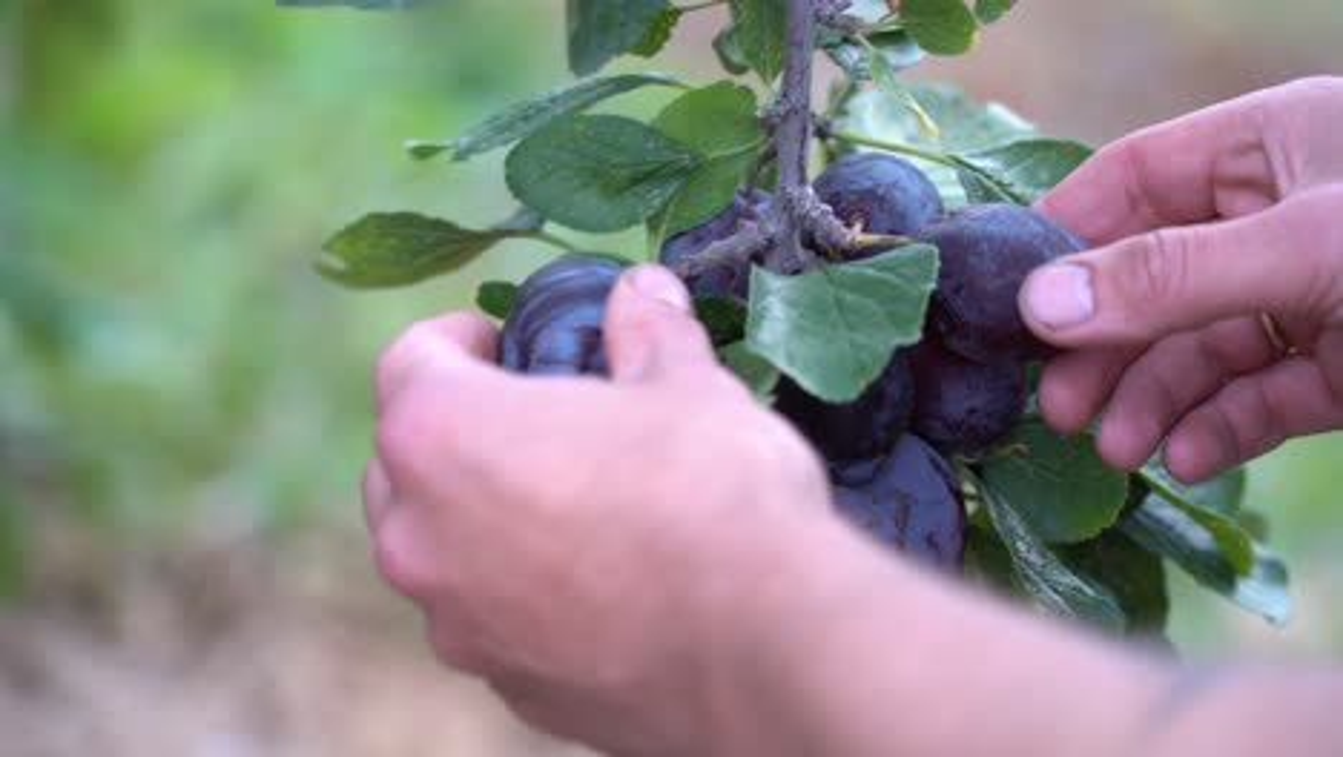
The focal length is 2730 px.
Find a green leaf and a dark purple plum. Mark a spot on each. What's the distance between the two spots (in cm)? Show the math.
Green leaf: pixel (535, 116), depth ≈ 65.1 cm
Dark purple plum: pixel (991, 276), depth ≈ 60.5 cm
Difference in the image plane ≈ 11.1 cm
Depth difference = 65.1 − 60.5 = 4.6 cm
Distance = √(difference in the image plane² + depth difference²) = √(11.1² + 4.6²) = 12.0 cm
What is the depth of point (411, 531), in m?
0.580
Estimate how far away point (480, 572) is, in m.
0.565
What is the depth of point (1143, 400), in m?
0.685
